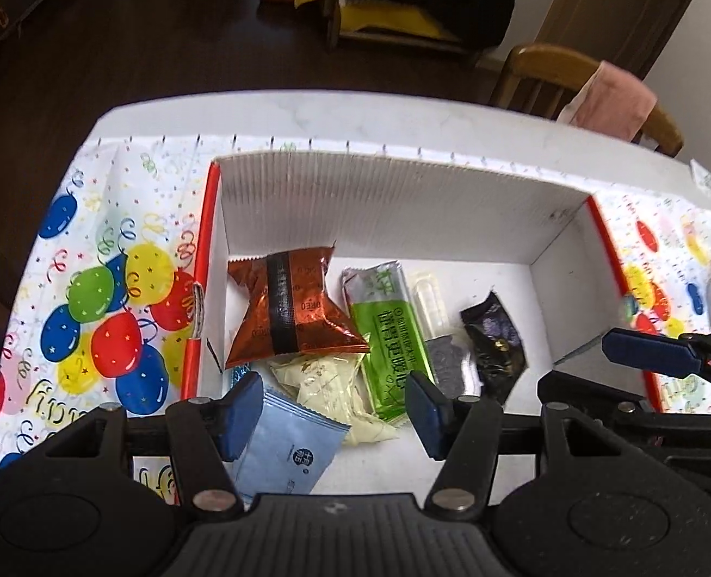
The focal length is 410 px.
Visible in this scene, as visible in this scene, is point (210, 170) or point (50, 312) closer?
point (210, 170)

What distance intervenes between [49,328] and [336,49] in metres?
1.920

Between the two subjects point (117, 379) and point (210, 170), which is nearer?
point (210, 170)

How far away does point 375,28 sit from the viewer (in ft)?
5.423

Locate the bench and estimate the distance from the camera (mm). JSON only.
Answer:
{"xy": [339, 112], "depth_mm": 424}

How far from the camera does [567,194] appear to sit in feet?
0.917

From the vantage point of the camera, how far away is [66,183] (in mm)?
323

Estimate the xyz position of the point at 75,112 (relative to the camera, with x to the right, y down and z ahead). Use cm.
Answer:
(-121.1, -77.1, 134.0)

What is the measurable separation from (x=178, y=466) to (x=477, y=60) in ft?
7.336

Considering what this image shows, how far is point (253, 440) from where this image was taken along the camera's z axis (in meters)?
0.222

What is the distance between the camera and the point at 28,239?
3.434 feet

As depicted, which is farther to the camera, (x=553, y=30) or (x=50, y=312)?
(x=553, y=30)

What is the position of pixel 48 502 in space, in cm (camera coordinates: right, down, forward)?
(-5.1, 3.7, 4.7)

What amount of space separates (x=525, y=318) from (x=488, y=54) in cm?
206.7

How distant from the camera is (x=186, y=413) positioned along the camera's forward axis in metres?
0.092

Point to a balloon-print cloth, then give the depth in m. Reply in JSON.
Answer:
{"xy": [111, 302], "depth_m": 0.280}

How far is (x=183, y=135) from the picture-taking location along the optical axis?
14.68 inches

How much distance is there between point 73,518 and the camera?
0.045m

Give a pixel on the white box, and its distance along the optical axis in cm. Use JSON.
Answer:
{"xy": [394, 193], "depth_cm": 27.4}

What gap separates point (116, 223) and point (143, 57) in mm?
1849
